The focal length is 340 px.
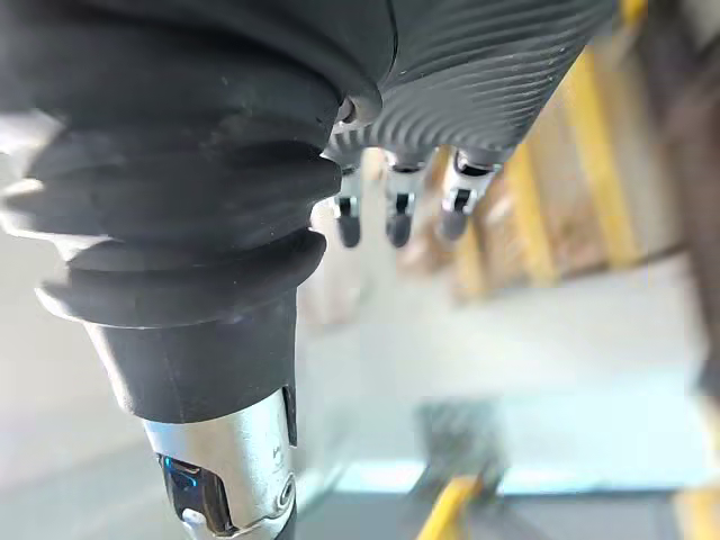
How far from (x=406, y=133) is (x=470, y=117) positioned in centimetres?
1.7

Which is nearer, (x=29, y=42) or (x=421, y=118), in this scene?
(x=29, y=42)

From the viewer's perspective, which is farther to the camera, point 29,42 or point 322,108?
point 322,108

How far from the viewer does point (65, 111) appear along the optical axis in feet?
0.113

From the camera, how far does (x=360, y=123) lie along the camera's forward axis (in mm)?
73

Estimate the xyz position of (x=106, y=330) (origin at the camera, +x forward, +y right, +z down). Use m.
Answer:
(0.064, -0.046, 0.009)

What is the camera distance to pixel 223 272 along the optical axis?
0.206 ft

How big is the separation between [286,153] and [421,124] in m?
0.046

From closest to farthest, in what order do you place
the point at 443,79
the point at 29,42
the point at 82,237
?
the point at 29,42, the point at 82,237, the point at 443,79

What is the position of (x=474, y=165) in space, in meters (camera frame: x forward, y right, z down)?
(0.130, 0.047, -0.045)

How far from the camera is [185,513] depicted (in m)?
0.084

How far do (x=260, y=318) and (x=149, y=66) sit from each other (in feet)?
0.152

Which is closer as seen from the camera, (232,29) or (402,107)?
(232,29)

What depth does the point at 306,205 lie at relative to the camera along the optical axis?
67 mm

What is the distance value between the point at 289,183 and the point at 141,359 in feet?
0.148

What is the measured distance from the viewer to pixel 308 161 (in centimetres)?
6.3

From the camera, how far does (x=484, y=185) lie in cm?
15.1

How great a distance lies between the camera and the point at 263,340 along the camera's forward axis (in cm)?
7.2

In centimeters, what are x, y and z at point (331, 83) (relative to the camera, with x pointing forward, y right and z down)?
(5.7, -0.3, -3.4)

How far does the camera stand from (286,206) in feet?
0.209

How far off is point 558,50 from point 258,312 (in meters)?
0.075

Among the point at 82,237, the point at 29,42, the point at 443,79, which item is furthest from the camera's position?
the point at 443,79

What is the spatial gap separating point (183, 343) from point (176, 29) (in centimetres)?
5.3
